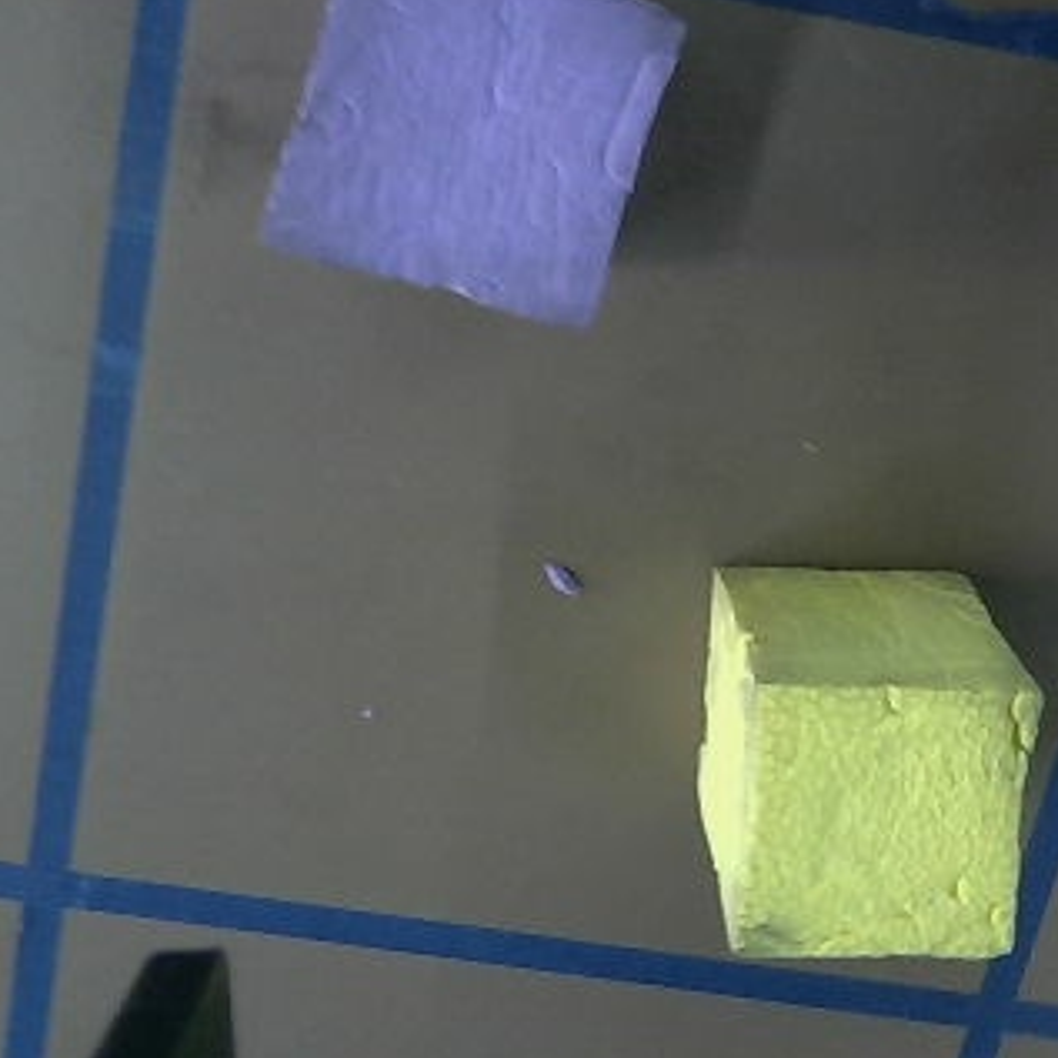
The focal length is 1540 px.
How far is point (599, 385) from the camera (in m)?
0.34
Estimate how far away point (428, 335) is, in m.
0.34
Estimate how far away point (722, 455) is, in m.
0.35
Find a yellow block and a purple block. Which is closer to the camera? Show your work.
Yellow block: at (866, 759), depth ≈ 30.3 cm
Purple block: at (478, 115), depth ≈ 26.7 cm
Compare the depths: 26.7 < 30.3
Answer: purple block
